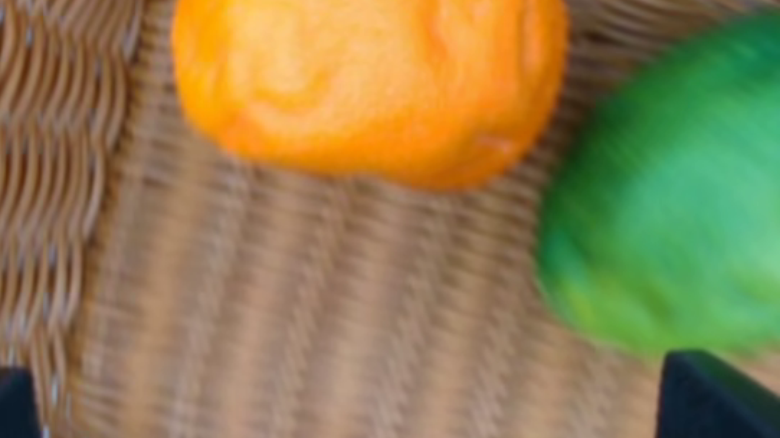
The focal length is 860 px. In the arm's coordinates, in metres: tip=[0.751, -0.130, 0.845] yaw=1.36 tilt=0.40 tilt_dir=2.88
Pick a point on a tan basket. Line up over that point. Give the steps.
Tan basket: pixel (251, 342)
Spot straight below the gripper: (325, 298)
Gap right in the picture ≈ -0.020 m
Gap up in the picture ≈ -0.011 m
Picture right, in the arm's axes = (cos(yaw), sin(yaw)) = (cos(1.36), sin(1.36)) = (0.209, 0.978)
Picture up, in the arm's axes = (-sin(yaw), cos(yaw)) = (-0.978, 0.209)
Move = gap right · picture right + gap up · picture up = -0.020 · (0.209, 0.978) + (-0.011) · (-0.978, 0.209) = (0.007, -0.022) m
New position = tip + move = (0.751, -0.130) + (0.007, -0.022) = (0.758, -0.152) m
Distance to move = √(0.007² + (-0.022)²) = 0.023 m
Lined up to begin with (within 0.02 m)? 0.023 ≥ 0.02, so no
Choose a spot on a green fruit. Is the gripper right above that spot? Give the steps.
Green fruit: pixel (659, 245)
Spot straight below the gripper: (325, 298)
Gap right in the picture ≈ 0.064 m
Gap up in the picture ≈ 0.019 m
Picture right, in the arm's axes = (cos(yaw), sin(yaw)) = (cos(1.36), sin(1.36)) = (0.209, 0.978)
Picture up, in the arm's axes = (-sin(yaw), cos(yaw)) = (-0.978, 0.209)
Move = gap right · picture right + gap up · picture up = 0.064 · (0.209, 0.978) + 0.019 · (-0.978, 0.209) = (-0.005, 0.067) m
New position = tip + move = (0.751, -0.130) + (-0.005, 0.067) = (0.746, -0.063) m
Distance to move = √((-0.005)² + 0.067²) = 0.067 m
Lined up (within 0.02 m)? 0.067 ≥ 0.02, so no
